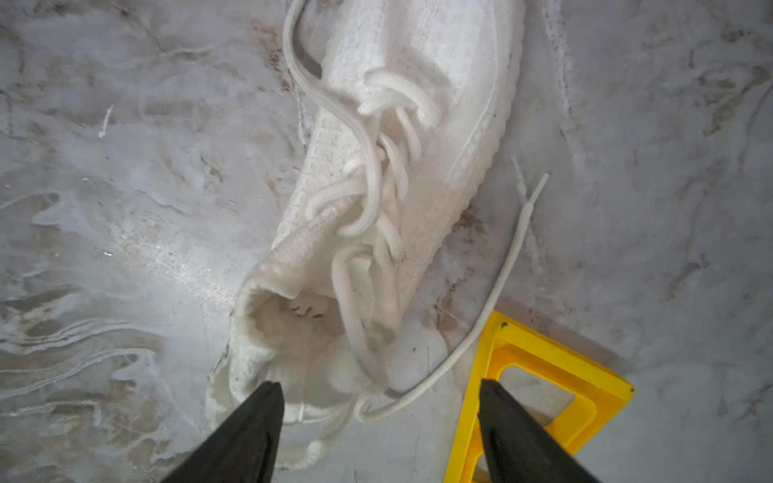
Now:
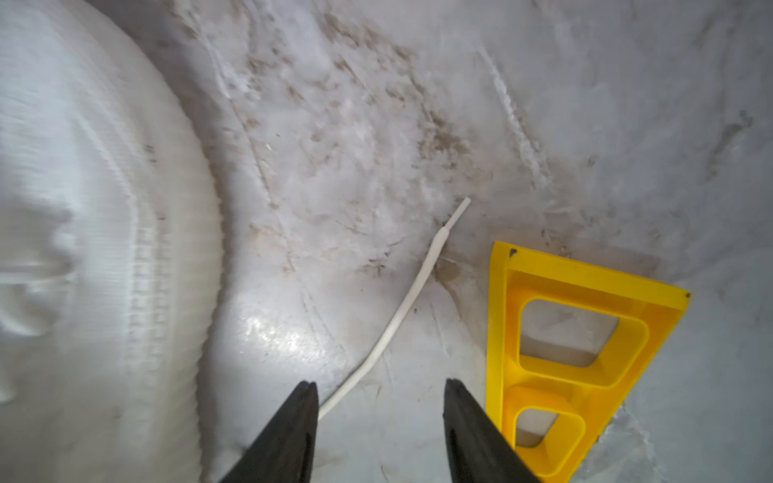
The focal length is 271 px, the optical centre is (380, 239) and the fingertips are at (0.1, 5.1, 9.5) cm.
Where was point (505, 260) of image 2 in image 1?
[497, 329]
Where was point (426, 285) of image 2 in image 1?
[428, 331]
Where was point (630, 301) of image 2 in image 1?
[587, 384]
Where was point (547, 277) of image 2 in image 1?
[526, 351]
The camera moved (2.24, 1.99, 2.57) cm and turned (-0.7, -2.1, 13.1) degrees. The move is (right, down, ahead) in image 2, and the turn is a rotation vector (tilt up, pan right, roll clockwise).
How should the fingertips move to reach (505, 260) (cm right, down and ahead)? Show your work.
Match in image 1: (497, 329)
Lens distortion: small, but non-square pixels can throw off triangulation
Depth by eye ≈ 12.5 cm
Right of the camera = (x - centre x) · depth / focal length = (505 - 380) · 12.5 / 271 = 5.8 cm
Down from the camera = (y - centre y) · depth / focal length = (260 - 239) · 12.5 / 271 = 1.0 cm
Offset = (right, down, depth) - fingertips = (5.8, 1.0, 12.5) - (0.1, 5.1, 9.5) = (5.7, -4.1, 3.0) cm
Between the fingers? no
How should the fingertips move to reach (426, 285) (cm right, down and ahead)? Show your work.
Match in image 1: (428, 331)
Lens distortion: small
With the camera's turn undone = (428, 331) rotated by (0.7, 2.1, -13.1) degrees = (457, 314)
Parallax in x = 457 - 426 = 31 px
Pixels from centre = 457 - 380 = 77 px
Depth = (focal length · move right - pixels from centre · move ahead) / parallax = (271 · 2.24 - 77 · 2.57) / 31 = (607.04 - 197.89) / 31 = 409.15 / 31 = 13.2 cm
Right of the camera ≈ 2.3 cm
Down from the camera ≈ 2.1 cm
Offset = (right, down, depth) - fingertips = (2.3, 2.1, 13.2) - (0.1, 5.1, 9.5) = (2.2, -3.0, 3.7) cm
Between the fingers? no
